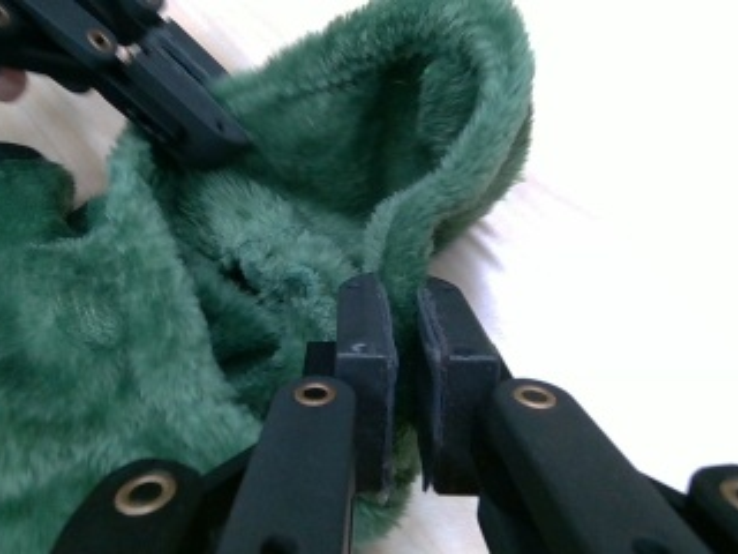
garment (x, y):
(100, 347)
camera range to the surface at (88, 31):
4.8 in
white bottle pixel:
not in view
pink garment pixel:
not in frame
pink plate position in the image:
not in the image
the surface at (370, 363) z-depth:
2.8 in
